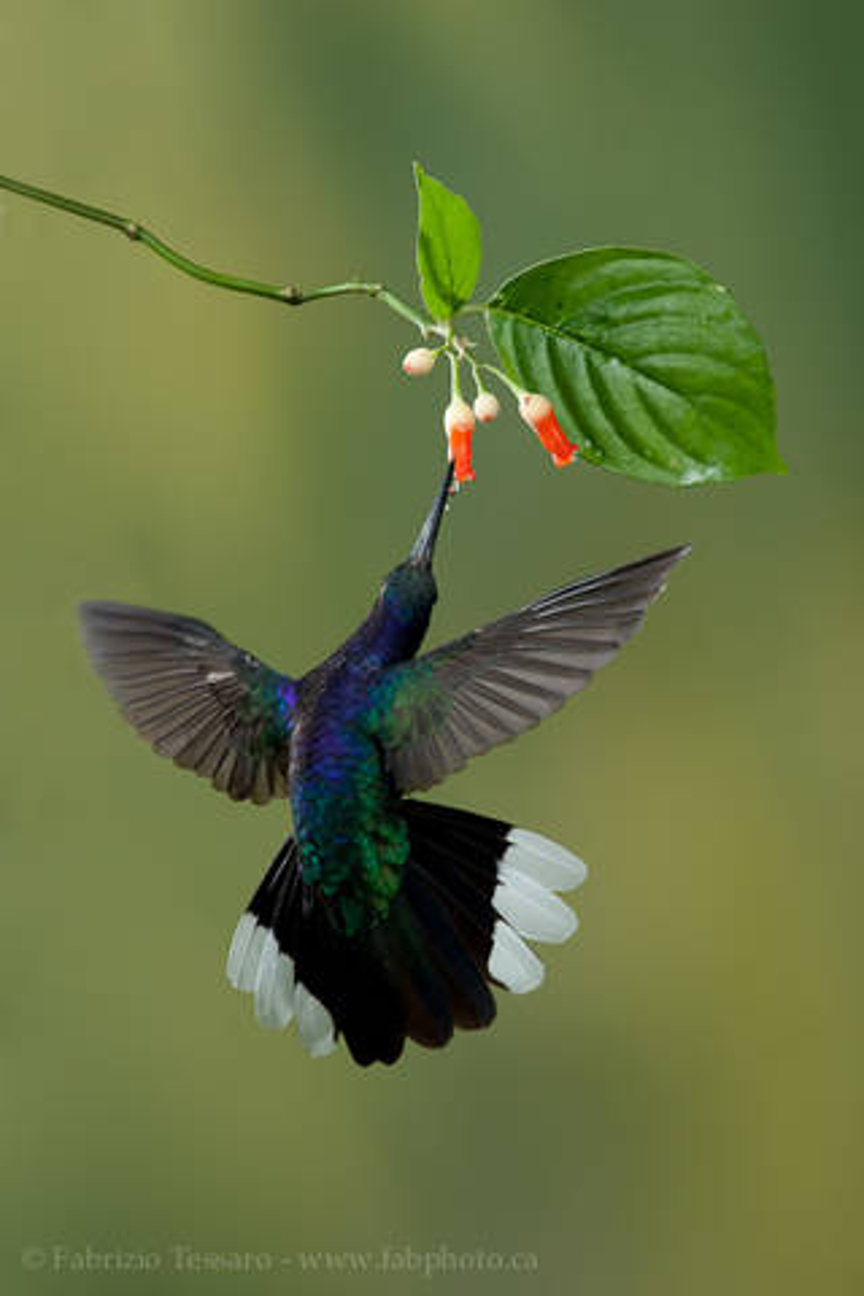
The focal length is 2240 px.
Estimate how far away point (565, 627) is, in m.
0.492
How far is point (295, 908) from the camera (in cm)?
56.0
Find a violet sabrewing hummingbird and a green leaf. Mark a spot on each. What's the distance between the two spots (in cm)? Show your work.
Violet sabrewing hummingbird: pixel (352, 781), depth ≈ 52.9 cm
Green leaf: pixel (641, 365), depth ≈ 50.8 cm
Offset in the image plane ≈ 11.6 cm
Depth offset = 52.9 − 50.8 = 2.1 cm
Total distance = √(offset in the image plane² + depth offset²) = √(11.6² + 2.1²) = 11.8 cm
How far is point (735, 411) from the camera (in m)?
0.501
